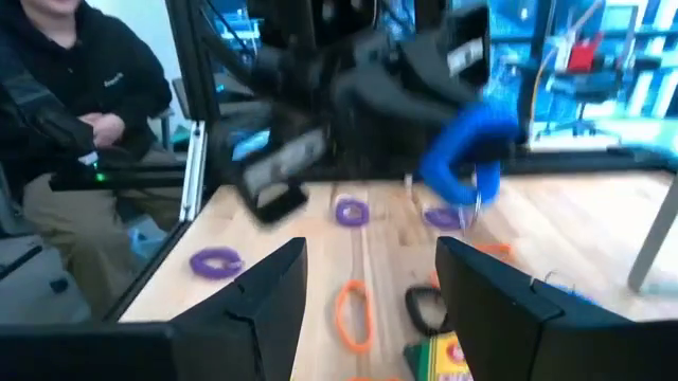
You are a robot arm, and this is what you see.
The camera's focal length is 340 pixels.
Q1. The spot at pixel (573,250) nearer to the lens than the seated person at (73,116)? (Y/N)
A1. Y

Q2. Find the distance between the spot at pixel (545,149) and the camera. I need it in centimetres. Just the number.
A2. 61.6

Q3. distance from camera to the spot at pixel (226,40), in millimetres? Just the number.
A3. 486

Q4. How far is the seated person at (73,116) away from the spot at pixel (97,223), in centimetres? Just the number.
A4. 62.0

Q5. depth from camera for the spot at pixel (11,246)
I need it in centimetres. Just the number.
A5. 186.6

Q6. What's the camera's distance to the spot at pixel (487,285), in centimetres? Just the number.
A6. 7.5

